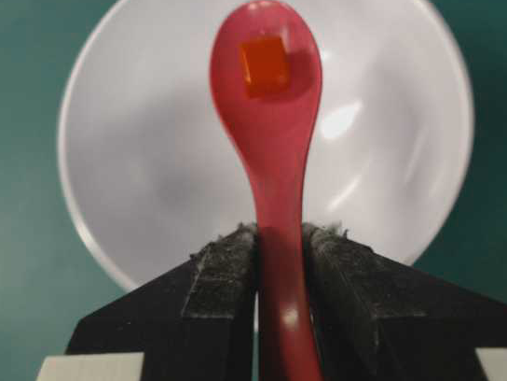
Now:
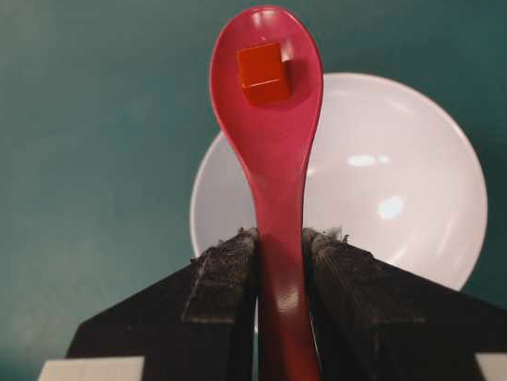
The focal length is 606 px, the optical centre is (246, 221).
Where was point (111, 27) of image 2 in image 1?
out of view
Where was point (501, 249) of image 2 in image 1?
[487, 170]
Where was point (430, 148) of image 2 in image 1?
[390, 36]
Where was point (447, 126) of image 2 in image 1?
[413, 0]
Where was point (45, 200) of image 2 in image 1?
out of view
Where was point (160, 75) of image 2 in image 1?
out of view
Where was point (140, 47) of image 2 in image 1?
out of view
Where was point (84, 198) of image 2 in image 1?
out of view
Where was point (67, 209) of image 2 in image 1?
out of view
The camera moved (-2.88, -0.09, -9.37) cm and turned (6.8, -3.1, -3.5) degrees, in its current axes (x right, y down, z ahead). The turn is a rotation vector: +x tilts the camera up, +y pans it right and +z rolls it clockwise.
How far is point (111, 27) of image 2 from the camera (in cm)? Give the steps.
In image 1: out of view, so can't triangulate
Estimated depth: about 48.9 cm
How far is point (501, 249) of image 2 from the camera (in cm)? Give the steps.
In image 1: (487, 170)
Lens distortion: small
With the camera's turn undone = (487, 170) rotated by (-6.8, 3.1, 3.5) degrees = (526, 258)
Parallax in x = 526 - 501 = 25 px
Pixels from centre = 526 - 246 = 280 px
Depth = (focal length * move right - pixels from centre * move ahead) / parallax = (606 * (-2.88) - 280 * (-9.37)) / 25 = (-1745.28 - (-2623.6)) / 25 = 878.32 / 25 = 35.1 cm
